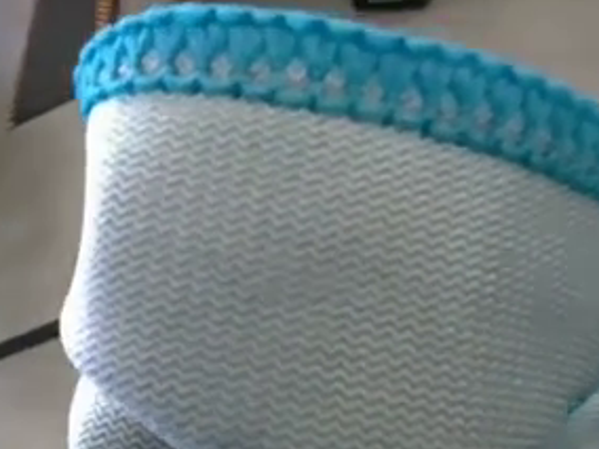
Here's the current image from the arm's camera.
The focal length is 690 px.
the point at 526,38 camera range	6.9 ft.
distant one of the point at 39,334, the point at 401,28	The point at 401,28.
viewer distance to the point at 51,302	6.6 ft.
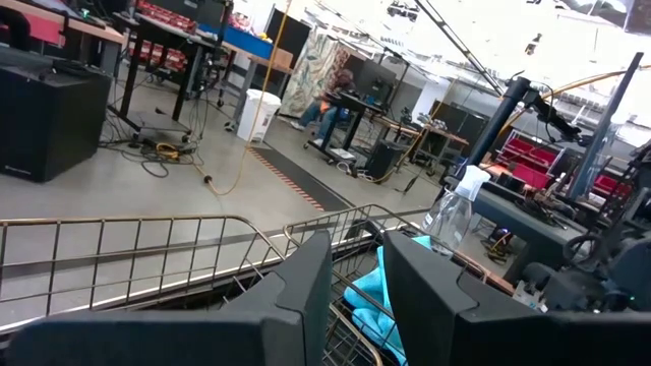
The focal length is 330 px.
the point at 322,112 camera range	16.2 ft.
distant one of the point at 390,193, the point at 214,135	The point at 390,193.
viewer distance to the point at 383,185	15.6 ft.
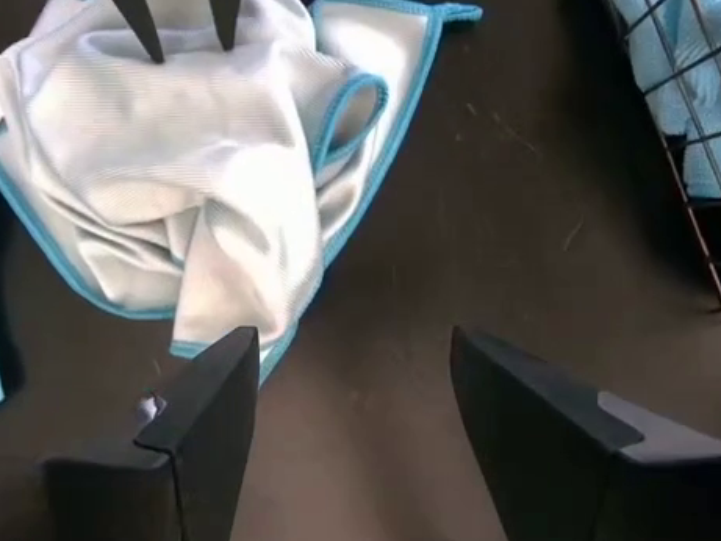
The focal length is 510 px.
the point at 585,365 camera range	0.8 ft.
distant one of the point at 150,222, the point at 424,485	The point at 424,485.
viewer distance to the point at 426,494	0.8 ft.
